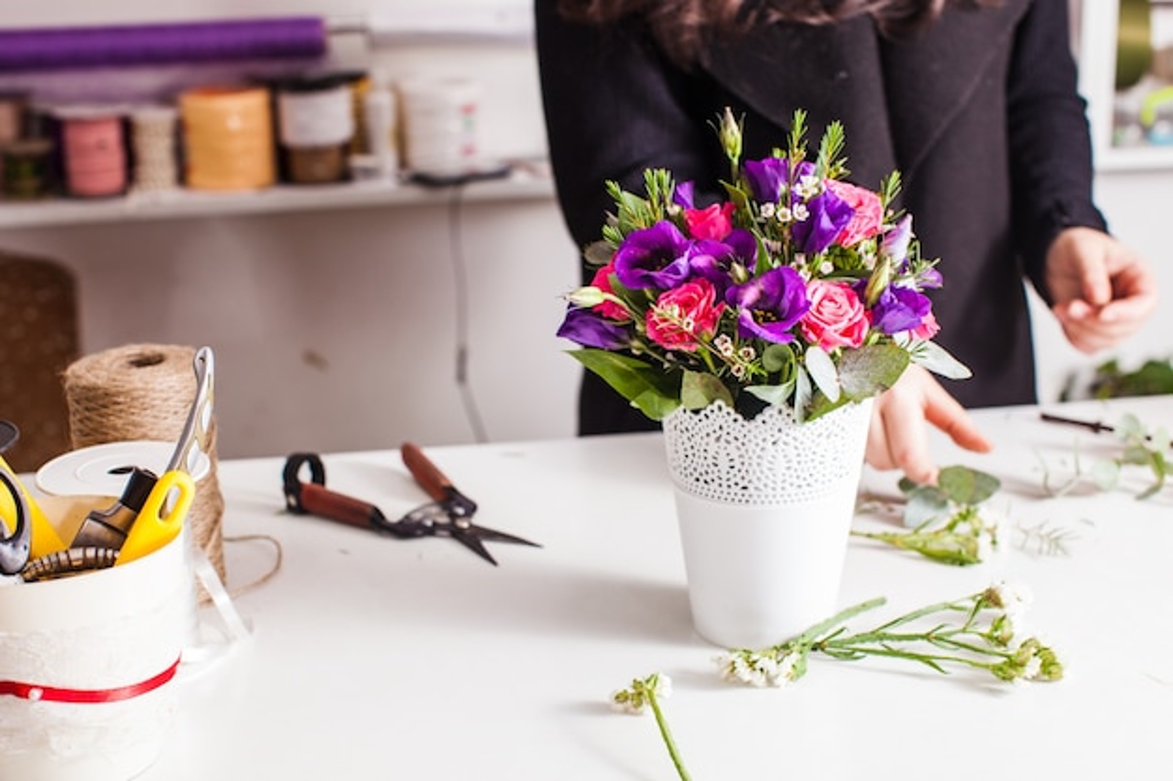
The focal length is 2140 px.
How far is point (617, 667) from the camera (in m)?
1.32
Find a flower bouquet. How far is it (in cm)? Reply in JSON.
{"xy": [757, 362], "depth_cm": 125.5}
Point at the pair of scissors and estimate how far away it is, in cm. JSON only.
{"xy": [409, 525], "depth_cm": 152.4}
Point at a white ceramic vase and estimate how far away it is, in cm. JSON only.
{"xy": [763, 515], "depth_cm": 130.9}
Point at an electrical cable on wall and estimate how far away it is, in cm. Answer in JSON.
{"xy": [461, 313], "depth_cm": 269.2}
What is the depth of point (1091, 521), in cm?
151.5
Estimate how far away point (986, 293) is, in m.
1.99
